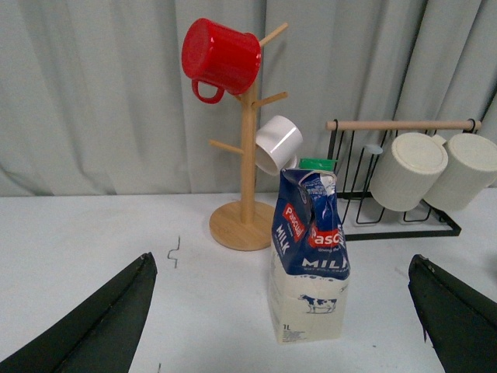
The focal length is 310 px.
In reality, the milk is 8 centimeters wide.
